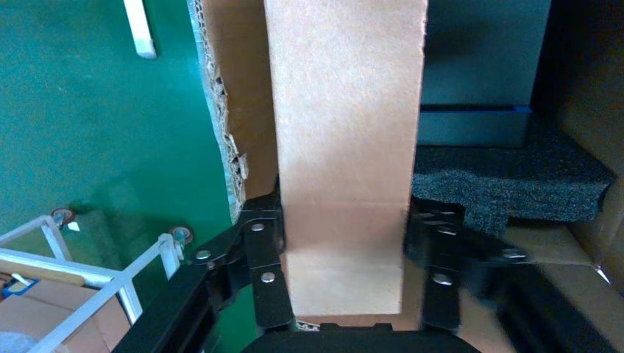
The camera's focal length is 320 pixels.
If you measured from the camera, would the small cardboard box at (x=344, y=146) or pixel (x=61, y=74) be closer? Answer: the small cardboard box at (x=344, y=146)
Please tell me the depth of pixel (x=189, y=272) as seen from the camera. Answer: 0.3 feet
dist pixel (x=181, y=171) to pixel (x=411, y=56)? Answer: 5.1 feet
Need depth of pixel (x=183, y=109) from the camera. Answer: 4.4 feet
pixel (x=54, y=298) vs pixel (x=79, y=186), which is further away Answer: pixel (x=79, y=186)
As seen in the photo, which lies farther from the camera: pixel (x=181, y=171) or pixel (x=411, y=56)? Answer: pixel (x=181, y=171)
